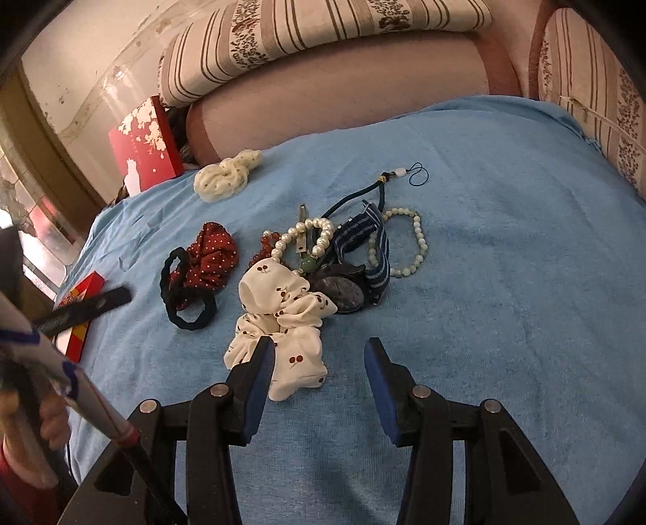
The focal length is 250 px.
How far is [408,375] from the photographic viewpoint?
0.086 m

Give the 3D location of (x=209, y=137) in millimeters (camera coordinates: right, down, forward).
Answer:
(-253, -325, 468)

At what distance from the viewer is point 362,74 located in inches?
13.41

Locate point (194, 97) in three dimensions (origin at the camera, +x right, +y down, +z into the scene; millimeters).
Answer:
(-281, -409, 398)

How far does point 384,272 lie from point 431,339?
0.053m

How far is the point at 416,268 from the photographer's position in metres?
0.175

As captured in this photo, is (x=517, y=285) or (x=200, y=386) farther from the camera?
(x=200, y=386)

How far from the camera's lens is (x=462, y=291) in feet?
0.489

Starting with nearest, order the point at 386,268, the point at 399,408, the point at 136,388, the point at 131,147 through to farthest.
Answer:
the point at 399,408, the point at 386,268, the point at 136,388, the point at 131,147

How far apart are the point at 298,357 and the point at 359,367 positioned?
41mm

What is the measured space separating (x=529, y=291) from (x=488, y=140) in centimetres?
23.2

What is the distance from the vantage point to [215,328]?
0.201 metres

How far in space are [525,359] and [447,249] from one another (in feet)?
0.328

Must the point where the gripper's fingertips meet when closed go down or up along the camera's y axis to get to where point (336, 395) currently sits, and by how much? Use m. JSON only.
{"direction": "down", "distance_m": 0.035}

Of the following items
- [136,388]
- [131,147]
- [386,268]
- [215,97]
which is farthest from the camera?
[131,147]

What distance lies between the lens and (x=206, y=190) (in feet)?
1.111

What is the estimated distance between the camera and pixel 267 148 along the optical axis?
18.60 inches

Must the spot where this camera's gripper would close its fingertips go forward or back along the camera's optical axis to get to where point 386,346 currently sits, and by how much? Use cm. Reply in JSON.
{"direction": "forward", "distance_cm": 2.0}

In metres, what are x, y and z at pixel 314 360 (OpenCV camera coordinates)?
(-0.002, 0.045, 0.132)

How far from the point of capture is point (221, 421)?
0.064m

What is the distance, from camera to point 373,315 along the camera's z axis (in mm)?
167

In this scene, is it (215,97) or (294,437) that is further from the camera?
(215,97)

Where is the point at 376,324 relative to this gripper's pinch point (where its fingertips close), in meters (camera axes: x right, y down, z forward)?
(0.037, -0.005, 0.033)

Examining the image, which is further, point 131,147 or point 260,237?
point 131,147

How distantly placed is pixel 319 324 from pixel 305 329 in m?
0.010

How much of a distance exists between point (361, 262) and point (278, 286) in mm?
74

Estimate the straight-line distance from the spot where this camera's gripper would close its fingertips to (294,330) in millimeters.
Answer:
23
